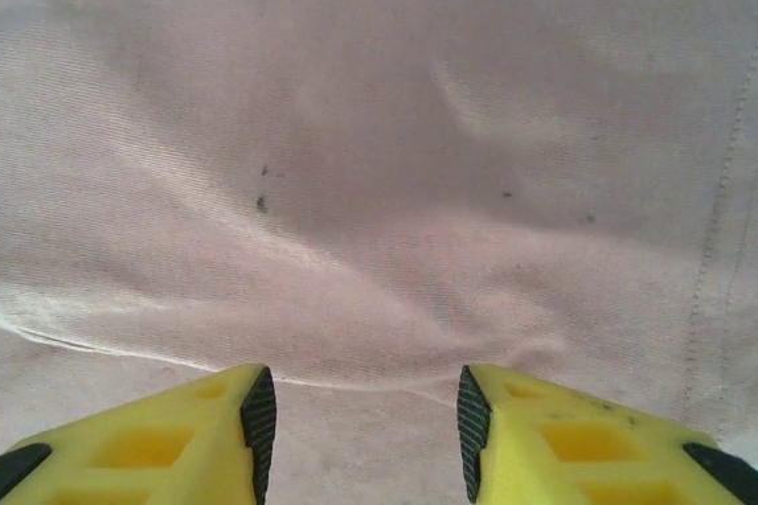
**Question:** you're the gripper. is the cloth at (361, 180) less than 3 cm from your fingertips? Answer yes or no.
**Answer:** No

